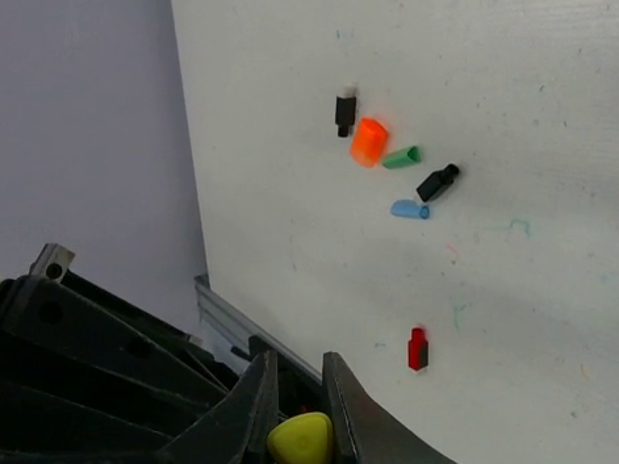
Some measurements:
The range from the camera to the spot at pixel (174, 308) is 0.841 m.
The camera depth at the spot at pixel (157, 283) is 0.813 m.
Seen from the camera, the spot at pixel (456, 1) lies at a depth of 0.322 m.
The spot at pixel (101, 209) appears at a camera distance of 0.735 m.
Relative to the camera, the spot at pixel (229, 67) is deeper than the spot at pixel (493, 429) by 0.218 m.
From where the picture was taken, the spot at pixel (76, 333) is about 0.178 m away.
The spot at pixel (76, 333) and the spot at pixel (174, 308) sit about 0.684 m from each other.
